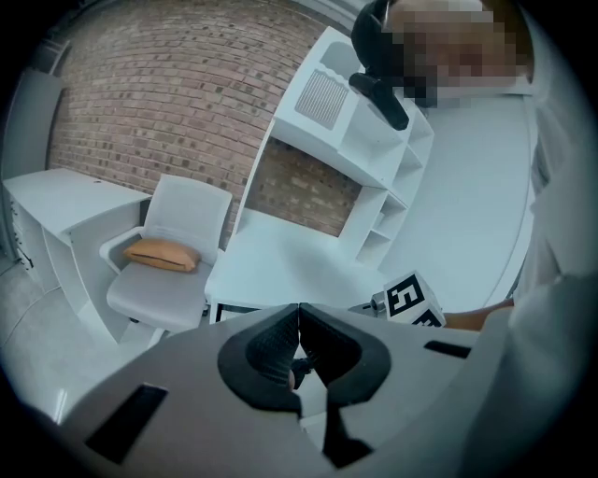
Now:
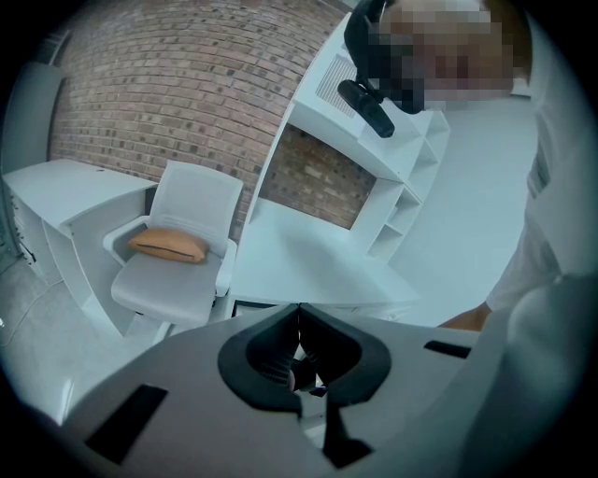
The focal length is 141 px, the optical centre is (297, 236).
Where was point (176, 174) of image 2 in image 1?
[168, 187]
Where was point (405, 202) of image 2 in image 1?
[391, 207]
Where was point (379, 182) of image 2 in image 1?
[365, 190]
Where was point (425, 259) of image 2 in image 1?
[415, 262]
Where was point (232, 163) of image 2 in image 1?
[221, 177]
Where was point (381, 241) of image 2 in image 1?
[369, 247]
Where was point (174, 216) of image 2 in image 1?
[167, 227]
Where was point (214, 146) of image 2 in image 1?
[204, 160]
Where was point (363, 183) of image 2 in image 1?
[349, 191]
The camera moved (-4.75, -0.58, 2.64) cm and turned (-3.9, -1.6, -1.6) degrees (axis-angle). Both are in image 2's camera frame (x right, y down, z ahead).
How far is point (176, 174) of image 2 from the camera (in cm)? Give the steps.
Same point in image 1: (168, 187)
Lens distortion: too large to triangulate
Depth by eye ≈ 56.6 cm
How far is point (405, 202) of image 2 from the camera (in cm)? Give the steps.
Same point in image 1: (391, 207)
Lens distortion: too large to triangulate
Depth by eye ≈ 85.2 cm
